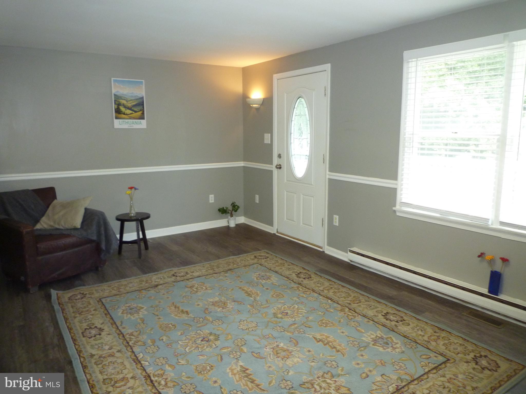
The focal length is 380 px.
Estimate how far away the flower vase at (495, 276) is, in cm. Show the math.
Edge pixels: (493, 255), (493, 295)
Actual size: about 30.6 cm
Size in pixels = 295 - 255 = 40 px
Distance = focal length * actual size / size in pixels = 380 * 30.6 / 40 = 290.7 cm
